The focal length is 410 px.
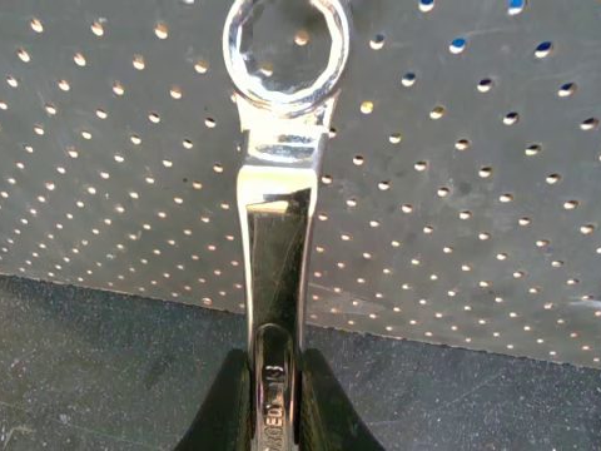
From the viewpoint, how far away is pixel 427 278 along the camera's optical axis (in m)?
0.237

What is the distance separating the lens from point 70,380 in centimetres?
27.1

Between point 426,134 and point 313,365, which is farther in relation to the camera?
point 426,134

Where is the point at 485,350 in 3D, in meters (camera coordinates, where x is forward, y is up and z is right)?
(0.290, -0.086, 0.127)

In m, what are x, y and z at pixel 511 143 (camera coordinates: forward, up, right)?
(0.163, 0.032, 0.081)

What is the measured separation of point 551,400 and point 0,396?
372mm

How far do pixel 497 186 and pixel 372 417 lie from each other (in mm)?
169

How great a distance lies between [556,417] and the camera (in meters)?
0.269

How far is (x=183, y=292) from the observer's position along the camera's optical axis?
29.5 cm

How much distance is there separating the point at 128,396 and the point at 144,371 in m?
0.019

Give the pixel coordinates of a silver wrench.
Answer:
[276,238]

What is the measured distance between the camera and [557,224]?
19.2cm

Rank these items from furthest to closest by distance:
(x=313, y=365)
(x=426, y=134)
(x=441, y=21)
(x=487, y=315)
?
(x=487, y=315) > (x=426, y=134) > (x=441, y=21) > (x=313, y=365)

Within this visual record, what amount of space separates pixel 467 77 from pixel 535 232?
0.298 feet

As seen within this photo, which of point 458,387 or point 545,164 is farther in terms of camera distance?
point 458,387

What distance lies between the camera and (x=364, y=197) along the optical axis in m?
0.195

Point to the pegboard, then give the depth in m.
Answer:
[498, 188], 0.181 m

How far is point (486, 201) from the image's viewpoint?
187 millimetres

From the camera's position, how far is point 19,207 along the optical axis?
24.5cm
